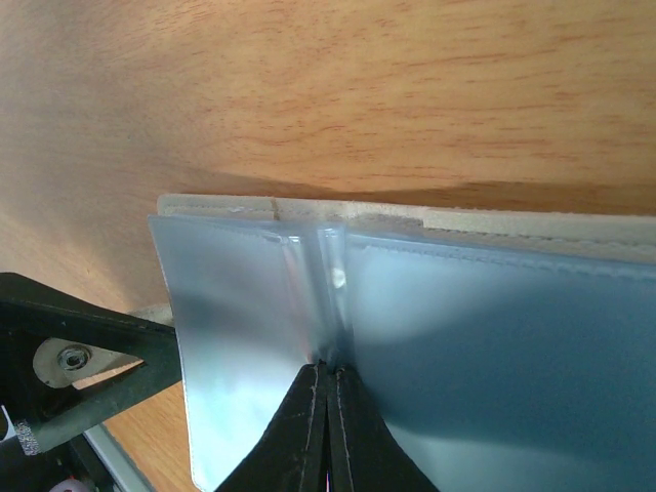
Which one is closer up, the surface at (117, 322) or the surface at (359, 262)? The surface at (359, 262) sits closer.
Tell me how far into the scene the surface at (357, 210) sits, measured from the camera. Answer in inches. Roughly 3.3 inches from the viewpoint.
Depth estimate for the surface at (496, 127), please. Answer in inches. Roughly 2.4 inches from the viewpoint.
